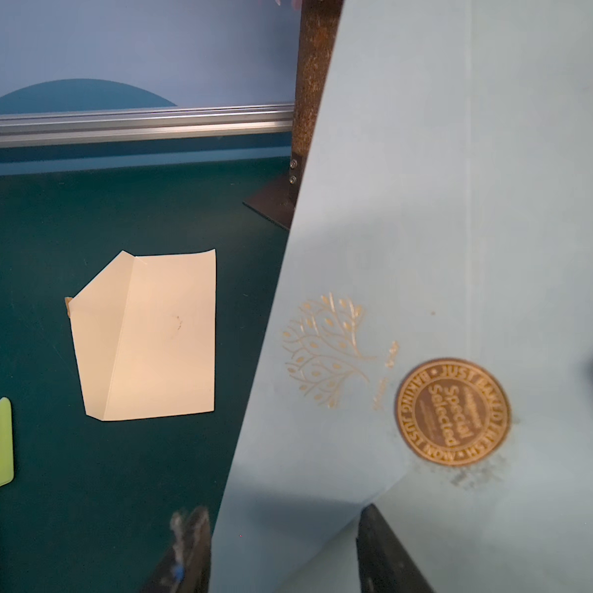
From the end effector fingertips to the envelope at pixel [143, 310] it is 35.1 centimetres.
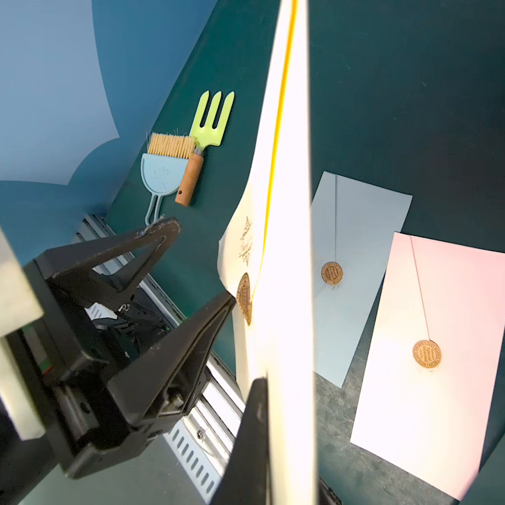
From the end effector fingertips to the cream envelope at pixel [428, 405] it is 27.8 centimetres.
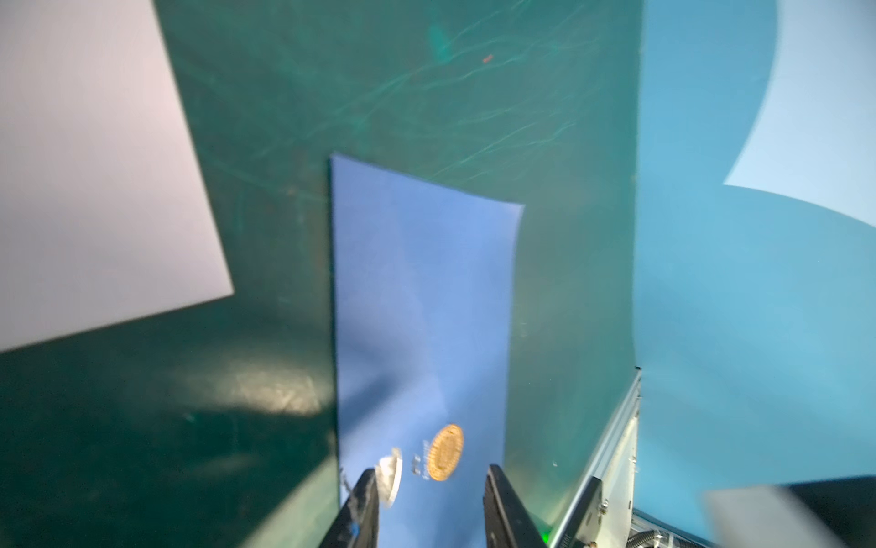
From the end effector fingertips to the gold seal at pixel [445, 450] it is 5.7 centimetres.
